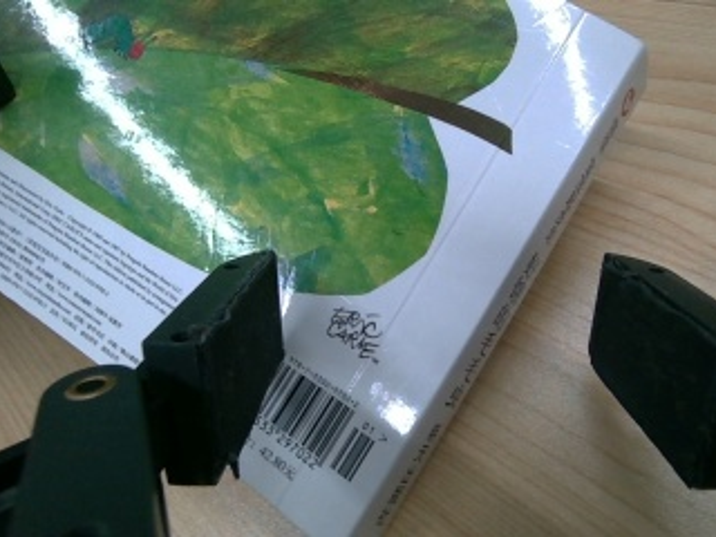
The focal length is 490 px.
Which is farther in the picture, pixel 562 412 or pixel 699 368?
pixel 562 412

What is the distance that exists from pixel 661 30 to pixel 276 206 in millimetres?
151

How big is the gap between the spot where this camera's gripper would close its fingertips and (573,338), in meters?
0.036

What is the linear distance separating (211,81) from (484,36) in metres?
0.063

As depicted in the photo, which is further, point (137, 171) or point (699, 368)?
point (137, 171)

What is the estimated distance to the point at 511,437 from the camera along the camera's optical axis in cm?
10.7

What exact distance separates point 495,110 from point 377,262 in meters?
0.040

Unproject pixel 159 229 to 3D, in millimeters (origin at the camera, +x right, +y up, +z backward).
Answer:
(-42, 8, -109)

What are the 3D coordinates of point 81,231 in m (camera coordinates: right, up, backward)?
(-0.061, 0.008, -0.112)

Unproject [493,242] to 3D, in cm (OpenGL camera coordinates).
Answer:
(2.6, 0.5, -9.2)

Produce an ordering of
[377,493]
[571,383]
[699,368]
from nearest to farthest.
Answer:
[699,368] < [377,493] < [571,383]

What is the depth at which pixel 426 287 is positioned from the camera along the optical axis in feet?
0.305

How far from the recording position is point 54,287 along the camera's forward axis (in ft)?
0.359

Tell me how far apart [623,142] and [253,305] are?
4.81 inches

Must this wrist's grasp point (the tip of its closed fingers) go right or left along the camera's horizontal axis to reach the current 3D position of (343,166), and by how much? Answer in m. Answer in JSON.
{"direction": "left", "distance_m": 0.021}

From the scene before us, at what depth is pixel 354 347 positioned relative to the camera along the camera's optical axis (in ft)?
0.307

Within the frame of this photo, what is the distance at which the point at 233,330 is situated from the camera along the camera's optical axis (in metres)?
0.071

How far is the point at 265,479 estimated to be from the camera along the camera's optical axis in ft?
0.304

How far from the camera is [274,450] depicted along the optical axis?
0.093 metres

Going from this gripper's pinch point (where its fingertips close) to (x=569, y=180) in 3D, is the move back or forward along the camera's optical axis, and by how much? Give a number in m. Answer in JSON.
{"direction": "back", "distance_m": 0.018}

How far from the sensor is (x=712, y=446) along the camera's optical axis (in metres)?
0.059

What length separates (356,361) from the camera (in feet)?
0.304

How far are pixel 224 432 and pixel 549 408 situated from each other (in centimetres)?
7.4

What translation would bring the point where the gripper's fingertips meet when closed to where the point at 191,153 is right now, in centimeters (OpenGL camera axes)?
(-5.5, 3.2, -0.1)

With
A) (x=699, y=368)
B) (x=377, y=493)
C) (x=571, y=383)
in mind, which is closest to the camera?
(x=699, y=368)

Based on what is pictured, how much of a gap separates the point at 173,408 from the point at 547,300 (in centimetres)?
9.2

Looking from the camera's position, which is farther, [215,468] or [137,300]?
[137,300]
